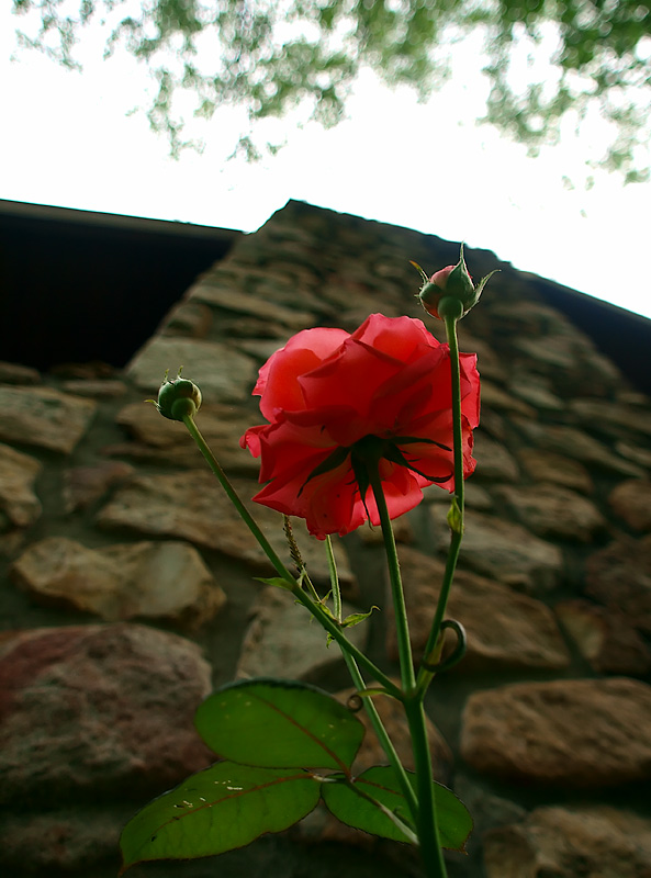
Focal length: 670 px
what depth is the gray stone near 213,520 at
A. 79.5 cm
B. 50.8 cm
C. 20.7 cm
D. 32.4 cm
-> A. 79.5 cm
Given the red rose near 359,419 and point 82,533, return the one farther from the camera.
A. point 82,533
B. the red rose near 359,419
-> A. point 82,533
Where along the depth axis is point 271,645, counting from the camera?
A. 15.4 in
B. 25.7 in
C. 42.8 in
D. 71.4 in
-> B. 25.7 in
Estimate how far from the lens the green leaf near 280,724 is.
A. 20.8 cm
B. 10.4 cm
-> A. 20.8 cm
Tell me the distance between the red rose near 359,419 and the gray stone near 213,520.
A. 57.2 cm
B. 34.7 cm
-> A. 57.2 cm
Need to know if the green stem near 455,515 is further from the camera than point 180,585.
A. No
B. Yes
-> A. No
